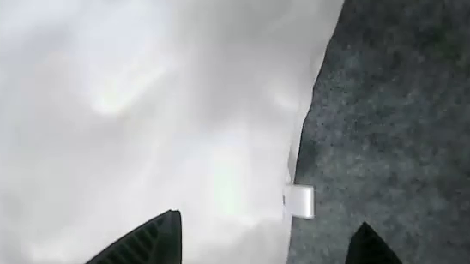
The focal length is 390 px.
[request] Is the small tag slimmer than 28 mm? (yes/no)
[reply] Yes.
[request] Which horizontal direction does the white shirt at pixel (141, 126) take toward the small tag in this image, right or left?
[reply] Right.
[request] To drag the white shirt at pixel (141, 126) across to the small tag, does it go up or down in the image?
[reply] Down.
